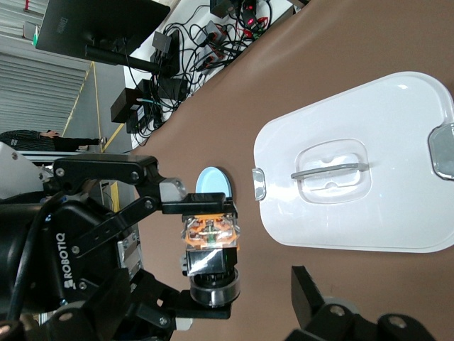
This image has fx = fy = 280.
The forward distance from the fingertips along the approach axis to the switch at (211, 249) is 0.9 centimetres.
